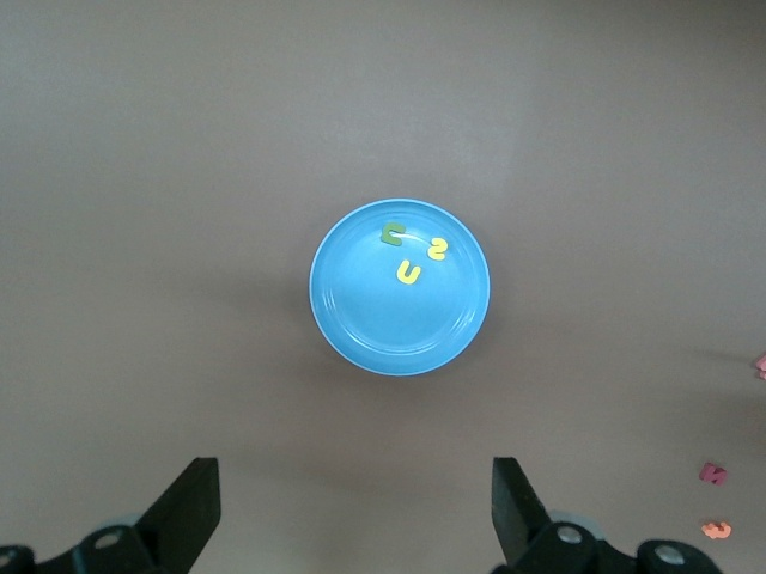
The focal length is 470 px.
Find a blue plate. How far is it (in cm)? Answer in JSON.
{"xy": [400, 274], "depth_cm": 52.4}
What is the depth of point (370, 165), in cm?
51.0
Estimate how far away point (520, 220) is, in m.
0.519
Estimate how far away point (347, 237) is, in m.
0.513
